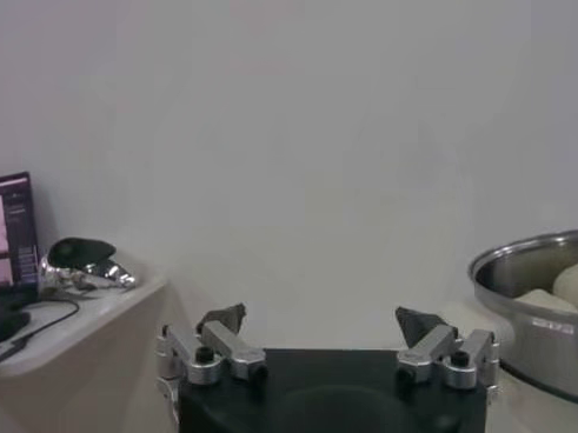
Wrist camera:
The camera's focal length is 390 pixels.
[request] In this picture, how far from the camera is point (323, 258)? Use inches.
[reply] Roughly 29.4 in.
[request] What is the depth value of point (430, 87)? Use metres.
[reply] Looks like 0.673 m.
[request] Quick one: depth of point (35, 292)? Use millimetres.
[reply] Looks like 789 mm.
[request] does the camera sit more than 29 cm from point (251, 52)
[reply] Yep.
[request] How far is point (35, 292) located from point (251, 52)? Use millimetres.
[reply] ~633 mm
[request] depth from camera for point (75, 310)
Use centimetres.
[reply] Point (75, 310) sits about 65.3 cm away.
